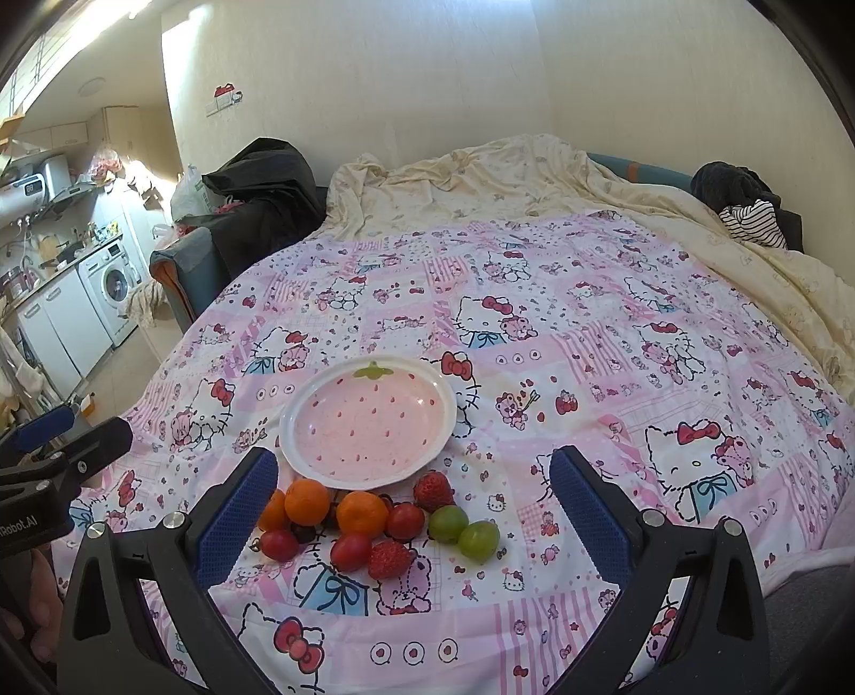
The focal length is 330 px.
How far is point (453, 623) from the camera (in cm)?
17.0
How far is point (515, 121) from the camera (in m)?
1.376
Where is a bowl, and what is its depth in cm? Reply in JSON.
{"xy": [369, 421], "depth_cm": 37.8}
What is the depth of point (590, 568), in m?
0.189
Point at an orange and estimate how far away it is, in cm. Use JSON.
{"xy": [360, 512], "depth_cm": 24.8}
